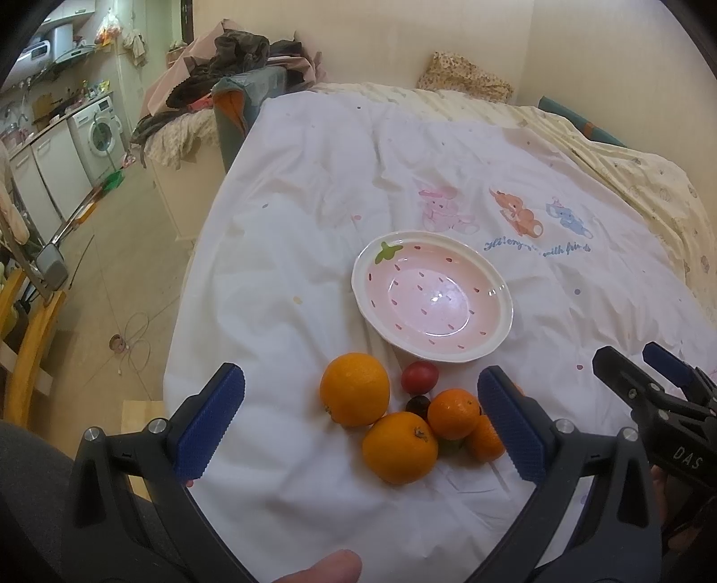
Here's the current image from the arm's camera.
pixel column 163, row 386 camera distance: 24.3 centimetres
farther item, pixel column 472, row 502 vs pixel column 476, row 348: pixel column 476, row 348
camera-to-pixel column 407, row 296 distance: 33.1 centimetres
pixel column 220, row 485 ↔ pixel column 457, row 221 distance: 47.6 centimetres
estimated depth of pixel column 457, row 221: 43.6 centimetres
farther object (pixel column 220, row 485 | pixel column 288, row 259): pixel column 288, row 259
